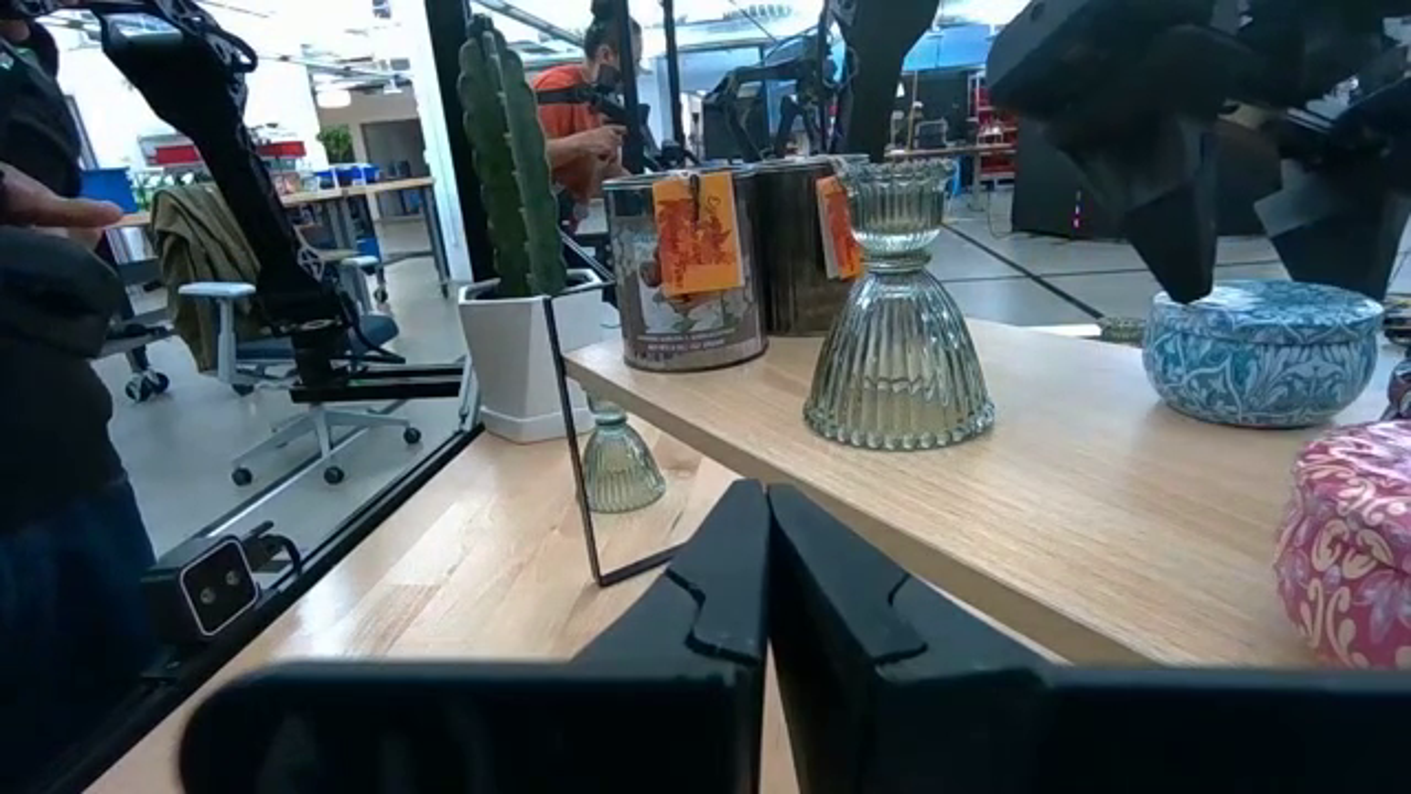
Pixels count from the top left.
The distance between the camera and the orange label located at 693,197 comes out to 31 centimetres.
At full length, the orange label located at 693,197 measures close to 5 centimetres.
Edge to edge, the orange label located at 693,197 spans 3 centimetres.
